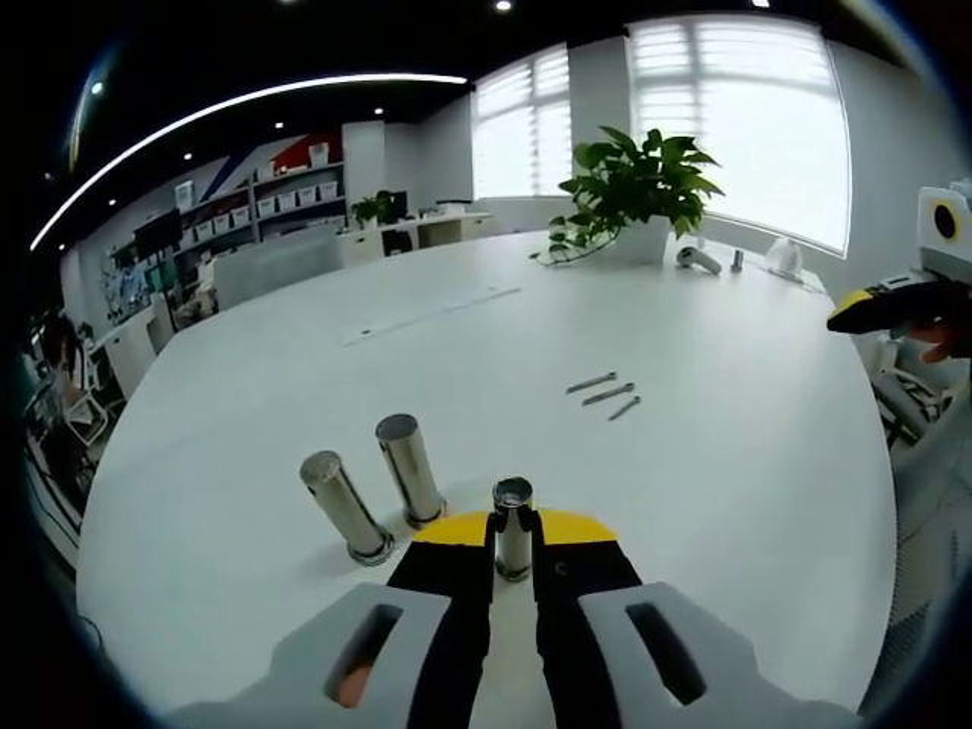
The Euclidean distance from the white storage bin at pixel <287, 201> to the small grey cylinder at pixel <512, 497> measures 210 inches.
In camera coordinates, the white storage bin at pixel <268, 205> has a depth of 129 inches.
